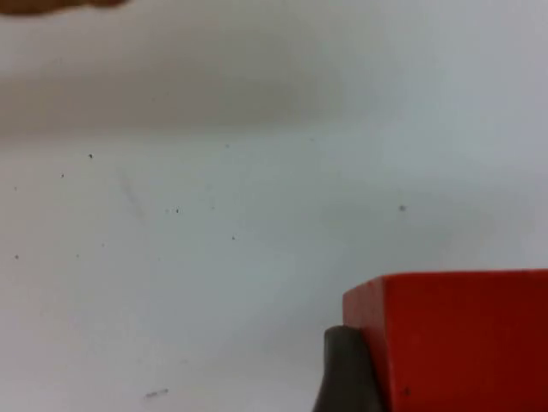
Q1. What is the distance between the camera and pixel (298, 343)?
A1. 29.9 centimeters

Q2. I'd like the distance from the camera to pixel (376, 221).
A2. 32.9 centimeters

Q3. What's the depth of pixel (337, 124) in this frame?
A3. 34.1 centimeters

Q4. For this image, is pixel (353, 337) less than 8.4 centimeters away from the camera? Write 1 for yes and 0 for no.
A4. 0

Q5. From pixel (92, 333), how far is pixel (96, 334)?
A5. 0.2 centimeters

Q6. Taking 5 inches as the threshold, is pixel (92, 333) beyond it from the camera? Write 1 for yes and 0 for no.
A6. 1

